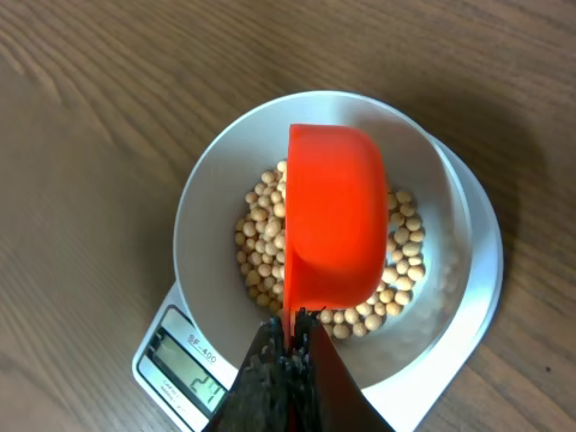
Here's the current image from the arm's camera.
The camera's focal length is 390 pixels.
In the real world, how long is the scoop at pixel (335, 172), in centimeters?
5 cm
